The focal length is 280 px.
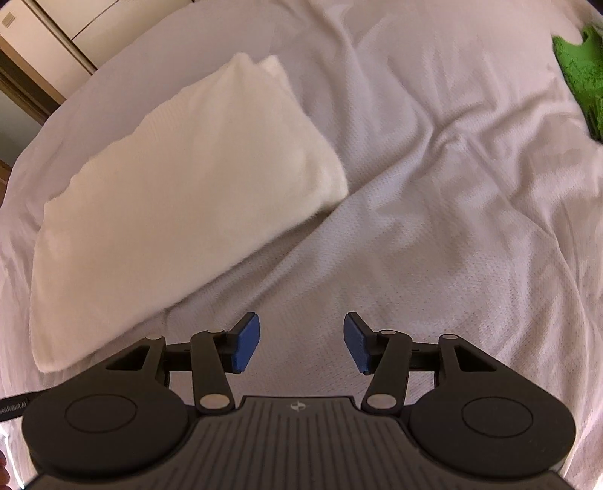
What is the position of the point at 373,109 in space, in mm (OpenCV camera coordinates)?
(66, -139, 231)

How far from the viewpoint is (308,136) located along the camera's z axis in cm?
23.9

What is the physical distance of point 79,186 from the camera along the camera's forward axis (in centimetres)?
34.1

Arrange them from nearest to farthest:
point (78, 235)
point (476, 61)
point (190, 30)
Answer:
point (476, 61), point (78, 235), point (190, 30)

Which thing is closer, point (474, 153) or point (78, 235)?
point (474, 153)

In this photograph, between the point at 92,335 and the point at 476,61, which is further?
the point at 92,335

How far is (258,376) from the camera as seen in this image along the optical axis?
0.628 ft

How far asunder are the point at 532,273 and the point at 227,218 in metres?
0.26

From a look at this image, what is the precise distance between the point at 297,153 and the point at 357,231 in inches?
3.55

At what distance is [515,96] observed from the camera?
0.606 feet

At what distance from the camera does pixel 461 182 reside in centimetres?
20.1

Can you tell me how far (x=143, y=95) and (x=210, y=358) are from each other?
1.718 feet

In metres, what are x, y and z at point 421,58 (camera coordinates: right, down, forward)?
(0.126, -0.212, 0.224)

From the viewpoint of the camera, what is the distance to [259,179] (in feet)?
0.79

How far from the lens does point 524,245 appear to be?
18.1 centimetres

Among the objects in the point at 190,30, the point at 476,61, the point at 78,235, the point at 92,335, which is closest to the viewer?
the point at 476,61

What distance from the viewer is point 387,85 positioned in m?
0.23

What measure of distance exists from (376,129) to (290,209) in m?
0.11

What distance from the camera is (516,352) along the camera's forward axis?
153 millimetres

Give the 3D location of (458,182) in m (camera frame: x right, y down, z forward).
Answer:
(0.129, -0.063, 0.201)

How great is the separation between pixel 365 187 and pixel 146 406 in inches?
8.04

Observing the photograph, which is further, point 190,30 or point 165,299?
point 190,30

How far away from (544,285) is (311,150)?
232 millimetres
